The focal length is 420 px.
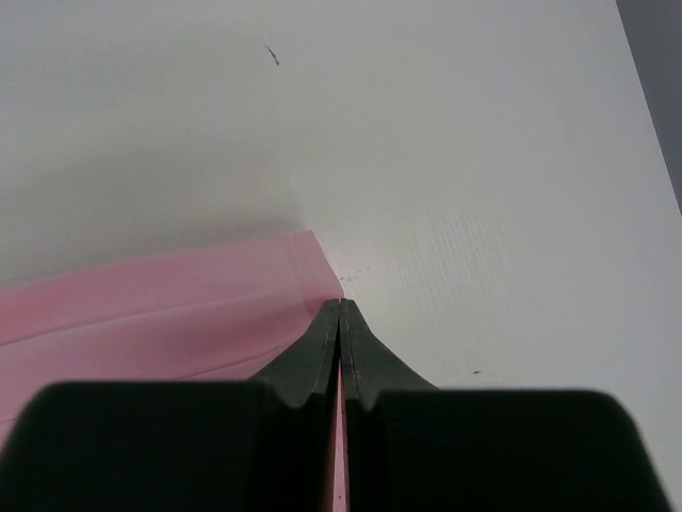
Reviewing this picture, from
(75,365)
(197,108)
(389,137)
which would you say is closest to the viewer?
(75,365)

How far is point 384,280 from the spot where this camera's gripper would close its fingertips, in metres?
0.117

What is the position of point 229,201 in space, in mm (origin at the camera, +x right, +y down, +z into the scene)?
(-65, -35, 241)

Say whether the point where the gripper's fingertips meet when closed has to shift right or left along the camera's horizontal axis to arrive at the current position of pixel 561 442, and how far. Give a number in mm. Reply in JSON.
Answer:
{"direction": "right", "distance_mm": 17}

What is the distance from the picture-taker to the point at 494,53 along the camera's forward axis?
0.978 feet

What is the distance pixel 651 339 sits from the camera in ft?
1.029

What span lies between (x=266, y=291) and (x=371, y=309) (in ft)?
0.215

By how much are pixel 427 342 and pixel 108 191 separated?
0.208m

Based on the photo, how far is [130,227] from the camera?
0.227 meters

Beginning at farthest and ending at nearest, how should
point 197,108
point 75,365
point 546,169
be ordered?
point 546,169, point 197,108, point 75,365

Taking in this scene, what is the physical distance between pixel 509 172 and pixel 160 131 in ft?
0.754

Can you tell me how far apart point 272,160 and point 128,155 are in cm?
8.0

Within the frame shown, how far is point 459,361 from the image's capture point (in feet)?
0.891

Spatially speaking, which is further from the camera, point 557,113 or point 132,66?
point 557,113

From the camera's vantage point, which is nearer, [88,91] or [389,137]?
[88,91]

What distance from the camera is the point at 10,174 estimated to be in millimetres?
214

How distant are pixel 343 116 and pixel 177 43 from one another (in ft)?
0.350

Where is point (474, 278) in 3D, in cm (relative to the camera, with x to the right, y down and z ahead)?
(8.9, 1.1, 27.9)

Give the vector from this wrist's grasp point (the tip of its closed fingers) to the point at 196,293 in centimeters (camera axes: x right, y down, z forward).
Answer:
(-7.9, 0.0, 8.0)

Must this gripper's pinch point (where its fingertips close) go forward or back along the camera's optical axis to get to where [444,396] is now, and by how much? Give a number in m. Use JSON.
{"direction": "back", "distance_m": 0.117}

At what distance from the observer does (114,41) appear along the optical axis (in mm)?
233

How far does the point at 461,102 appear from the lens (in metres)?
0.288

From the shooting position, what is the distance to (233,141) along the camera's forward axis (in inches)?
9.65

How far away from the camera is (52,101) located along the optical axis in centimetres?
22.2

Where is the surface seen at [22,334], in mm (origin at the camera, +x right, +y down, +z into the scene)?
(-163, 37, 210)

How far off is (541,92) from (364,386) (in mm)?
311
